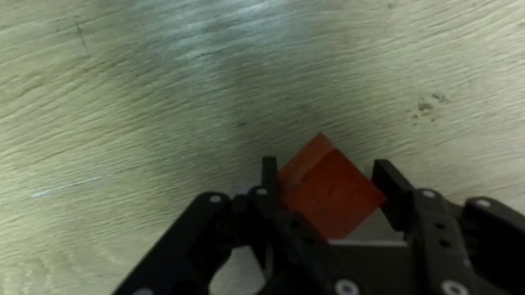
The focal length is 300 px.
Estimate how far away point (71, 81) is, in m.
0.173
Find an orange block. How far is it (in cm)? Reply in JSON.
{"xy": [334, 189], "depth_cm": 14.9}
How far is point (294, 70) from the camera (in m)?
0.178
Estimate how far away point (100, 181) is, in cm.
18.6
